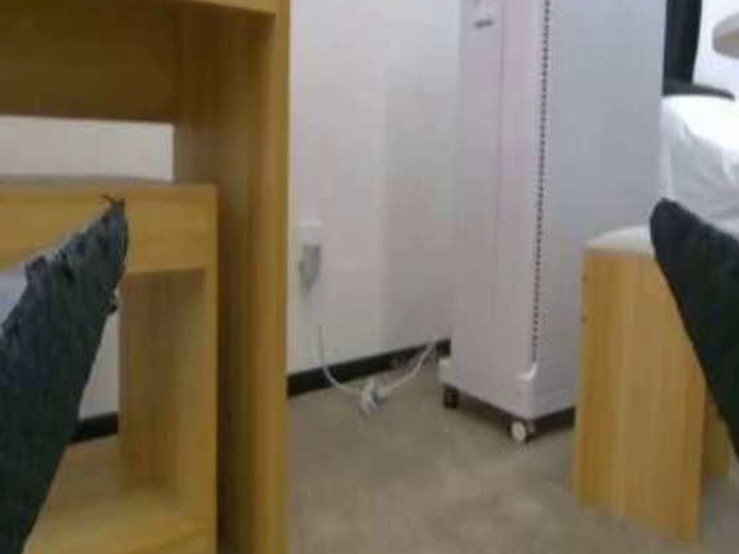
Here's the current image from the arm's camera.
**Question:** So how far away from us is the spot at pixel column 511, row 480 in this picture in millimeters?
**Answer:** 1293

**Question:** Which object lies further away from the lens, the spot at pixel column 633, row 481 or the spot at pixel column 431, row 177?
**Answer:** spot at pixel column 431, row 177

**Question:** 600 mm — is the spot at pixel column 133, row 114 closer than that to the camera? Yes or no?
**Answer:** no

